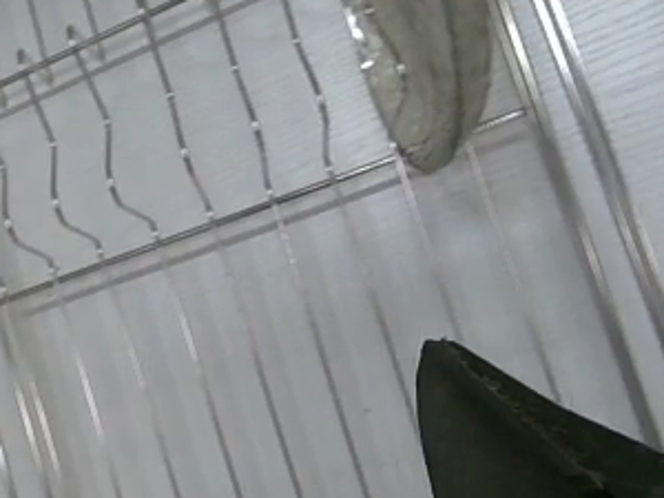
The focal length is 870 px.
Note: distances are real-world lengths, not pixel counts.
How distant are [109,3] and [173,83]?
57 mm

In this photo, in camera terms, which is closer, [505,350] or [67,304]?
[505,350]

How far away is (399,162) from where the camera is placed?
40.8 centimetres

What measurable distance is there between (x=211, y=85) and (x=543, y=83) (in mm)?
155

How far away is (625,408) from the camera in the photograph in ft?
1.281

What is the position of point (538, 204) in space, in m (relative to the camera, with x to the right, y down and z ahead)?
(0.089, -0.019, 0.399)

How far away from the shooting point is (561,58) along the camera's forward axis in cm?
39.7

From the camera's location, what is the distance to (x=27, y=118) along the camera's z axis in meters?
0.454

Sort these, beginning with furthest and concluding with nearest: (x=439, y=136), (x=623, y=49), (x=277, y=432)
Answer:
(x=277, y=432) > (x=623, y=49) > (x=439, y=136)

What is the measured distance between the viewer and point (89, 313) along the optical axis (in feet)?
1.462

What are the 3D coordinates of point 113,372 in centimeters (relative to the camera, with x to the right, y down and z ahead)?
(-11.4, 6.5, 44.3)

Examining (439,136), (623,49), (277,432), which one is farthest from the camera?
(277,432)

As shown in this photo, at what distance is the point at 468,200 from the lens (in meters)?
0.405

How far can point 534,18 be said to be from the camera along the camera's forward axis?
0.400 meters

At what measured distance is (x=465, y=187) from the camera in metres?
0.406

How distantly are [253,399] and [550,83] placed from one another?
0.200 m

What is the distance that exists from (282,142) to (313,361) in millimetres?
107

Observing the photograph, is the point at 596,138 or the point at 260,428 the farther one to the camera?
the point at 260,428

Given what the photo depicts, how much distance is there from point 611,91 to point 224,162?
6.98 inches

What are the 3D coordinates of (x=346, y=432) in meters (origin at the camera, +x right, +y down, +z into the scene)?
(0.006, 0.087, 0.415)

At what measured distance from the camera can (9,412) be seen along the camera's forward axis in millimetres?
456

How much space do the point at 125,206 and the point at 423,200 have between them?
5.93 inches
